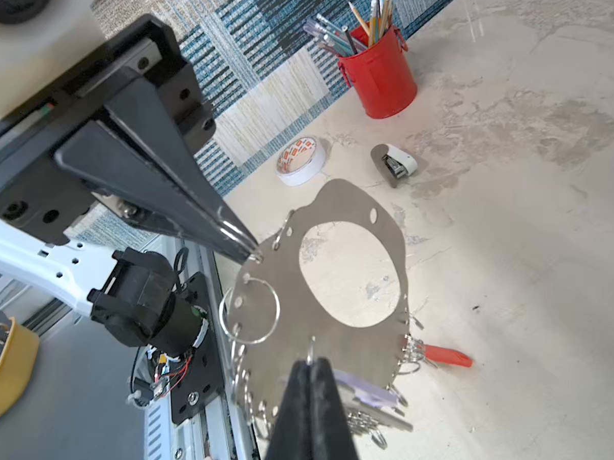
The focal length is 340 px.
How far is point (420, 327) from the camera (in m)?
0.326
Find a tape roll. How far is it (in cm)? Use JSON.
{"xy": [301, 160], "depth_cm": 57.2}
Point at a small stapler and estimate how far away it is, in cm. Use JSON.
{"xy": [395, 162], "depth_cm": 45.4}
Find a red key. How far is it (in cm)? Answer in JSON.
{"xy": [448, 355], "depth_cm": 29.5}
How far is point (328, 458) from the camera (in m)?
0.062
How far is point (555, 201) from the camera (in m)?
0.334
